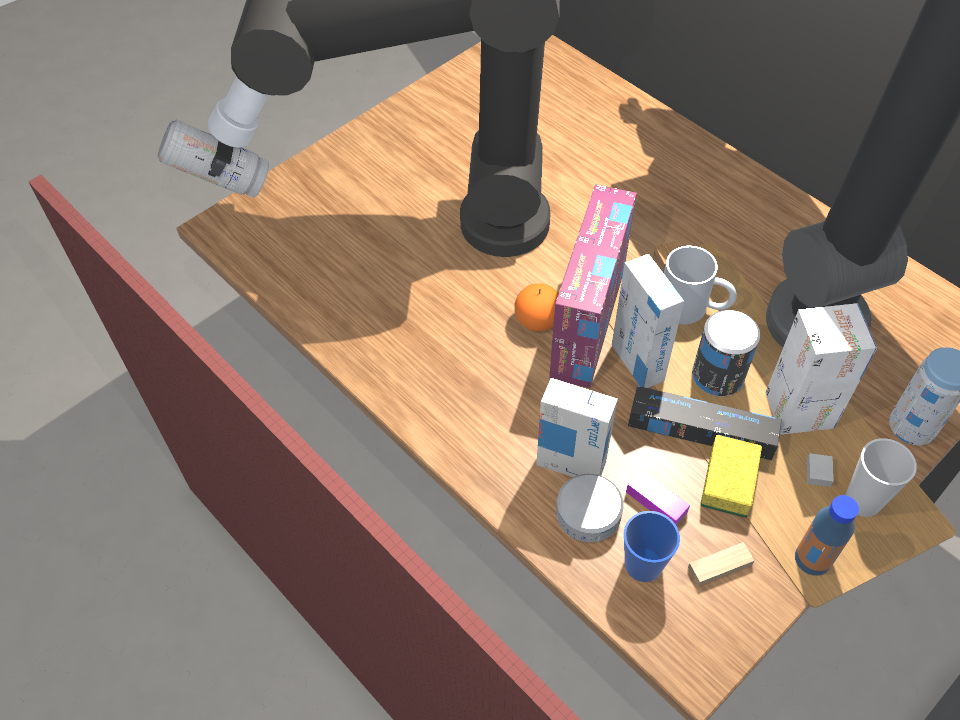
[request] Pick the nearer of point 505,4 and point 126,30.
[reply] Point 505,4.
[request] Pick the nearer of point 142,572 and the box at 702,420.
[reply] The box at 702,420.
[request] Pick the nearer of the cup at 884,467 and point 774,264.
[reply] The cup at 884,467.
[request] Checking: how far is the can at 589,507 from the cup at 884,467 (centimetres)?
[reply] 38 centimetres.
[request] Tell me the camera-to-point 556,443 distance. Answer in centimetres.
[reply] 129 centimetres.
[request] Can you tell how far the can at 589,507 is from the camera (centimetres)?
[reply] 127 centimetres.
